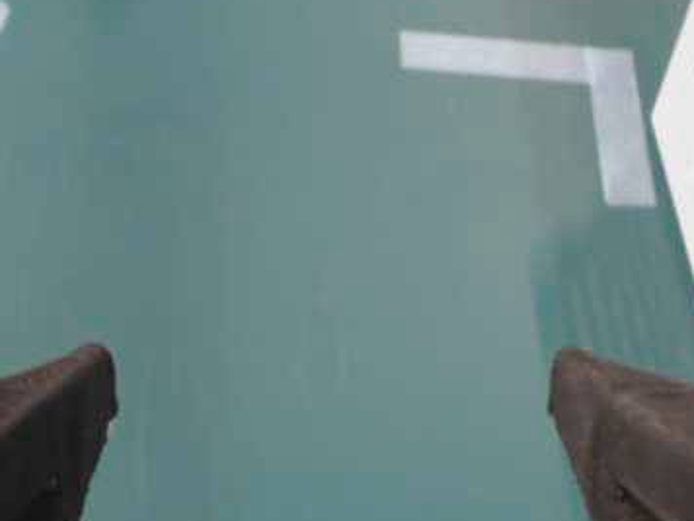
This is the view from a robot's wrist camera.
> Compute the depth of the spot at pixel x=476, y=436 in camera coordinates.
15.0 inches
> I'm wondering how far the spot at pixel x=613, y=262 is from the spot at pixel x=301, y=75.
5.0 inches
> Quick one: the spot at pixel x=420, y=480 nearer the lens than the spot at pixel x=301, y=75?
Yes
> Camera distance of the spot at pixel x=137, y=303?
15.4 inches
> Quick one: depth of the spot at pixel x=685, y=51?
16.7 inches
